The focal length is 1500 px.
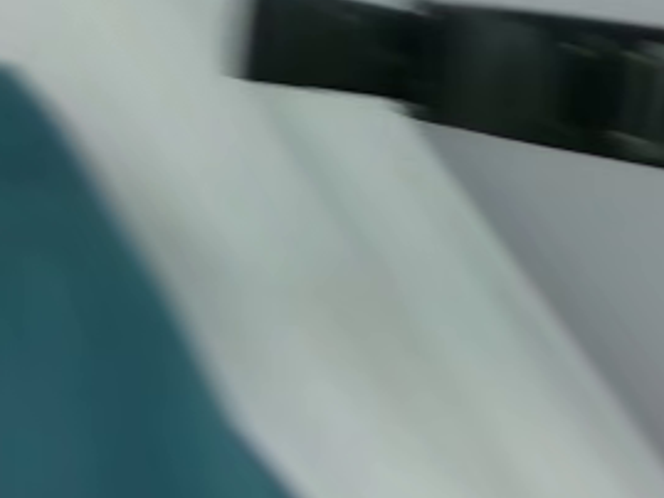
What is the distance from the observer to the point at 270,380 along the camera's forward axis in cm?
44.0

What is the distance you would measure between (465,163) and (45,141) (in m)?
0.456

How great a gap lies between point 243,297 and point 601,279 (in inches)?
15.43

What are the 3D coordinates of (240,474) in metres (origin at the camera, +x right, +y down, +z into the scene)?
(-0.022, 0.055, 0.366)

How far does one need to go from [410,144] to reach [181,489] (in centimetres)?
43.1

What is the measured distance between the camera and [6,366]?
314 mm

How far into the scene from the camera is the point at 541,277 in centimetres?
82.3

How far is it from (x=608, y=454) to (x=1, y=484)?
1.502 feet

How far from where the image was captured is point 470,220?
753 millimetres

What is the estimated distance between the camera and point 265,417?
16.57 inches

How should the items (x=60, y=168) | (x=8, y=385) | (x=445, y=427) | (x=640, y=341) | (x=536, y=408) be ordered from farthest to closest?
(x=640, y=341)
(x=536, y=408)
(x=445, y=427)
(x=60, y=168)
(x=8, y=385)

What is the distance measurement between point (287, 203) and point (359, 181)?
9.7 centimetres

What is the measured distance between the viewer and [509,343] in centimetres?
67.9

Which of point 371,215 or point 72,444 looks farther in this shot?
point 371,215

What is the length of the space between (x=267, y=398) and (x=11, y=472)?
0.145 metres

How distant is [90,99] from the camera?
1.511 ft

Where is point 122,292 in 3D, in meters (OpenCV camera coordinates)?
(-0.053, 0.011, 0.378)

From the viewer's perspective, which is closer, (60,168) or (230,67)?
(60,168)

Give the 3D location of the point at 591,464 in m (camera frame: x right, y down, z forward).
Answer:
(0.112, 0.094, 0.666)

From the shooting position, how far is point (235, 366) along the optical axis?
426 mm

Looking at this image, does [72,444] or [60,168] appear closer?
[72,444]

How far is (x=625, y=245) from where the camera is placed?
2.655 feet

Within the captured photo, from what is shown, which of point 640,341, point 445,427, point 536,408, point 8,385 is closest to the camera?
point 8,385
